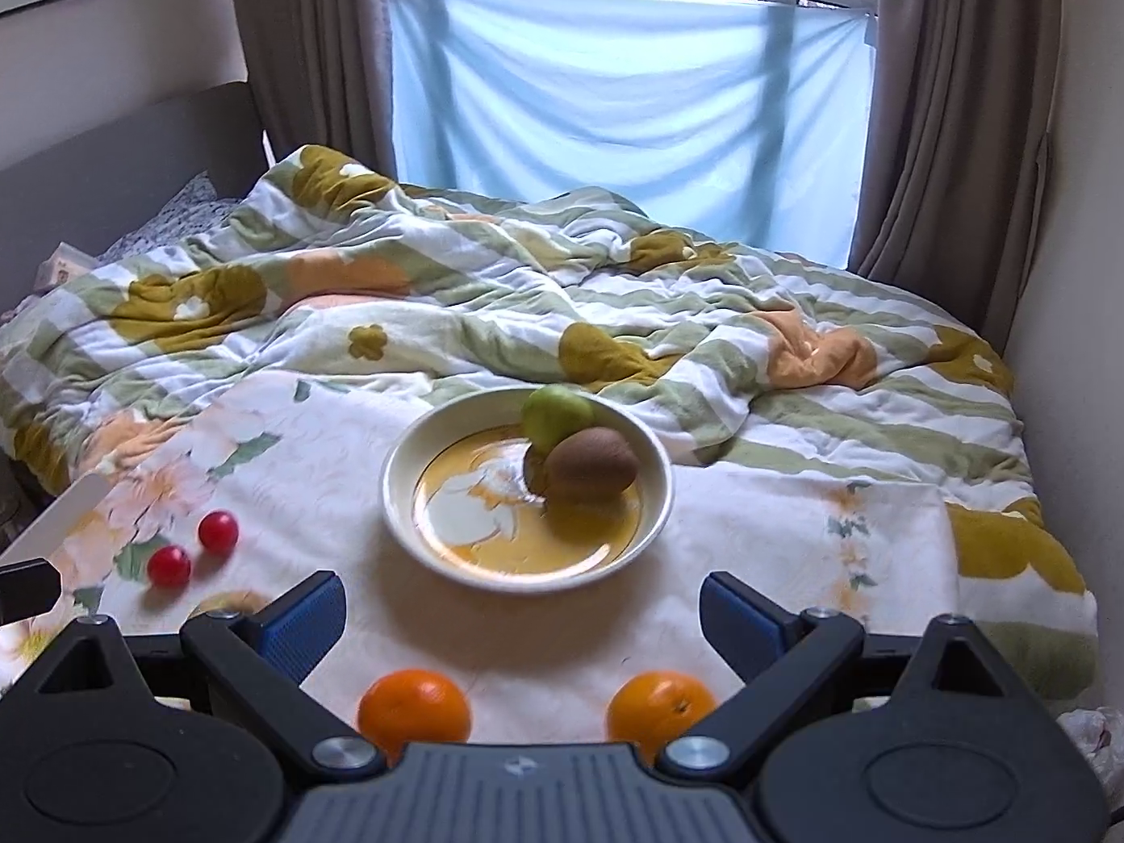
How much is the width of the small green fruit located at x=557, y=411?
Answer: 4.9 cm
